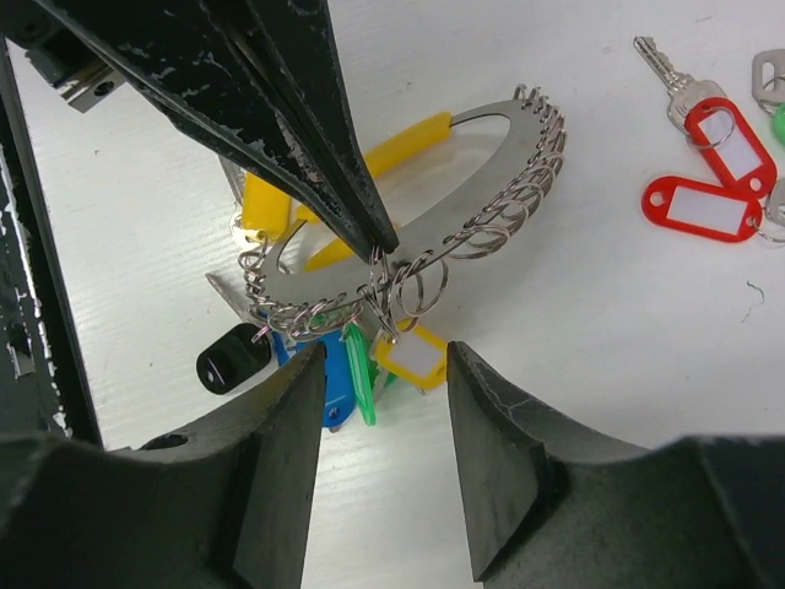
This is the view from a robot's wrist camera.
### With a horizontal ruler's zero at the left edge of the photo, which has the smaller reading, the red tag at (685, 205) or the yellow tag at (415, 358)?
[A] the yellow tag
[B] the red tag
A

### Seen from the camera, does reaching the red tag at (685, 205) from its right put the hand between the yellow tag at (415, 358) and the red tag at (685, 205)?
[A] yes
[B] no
B

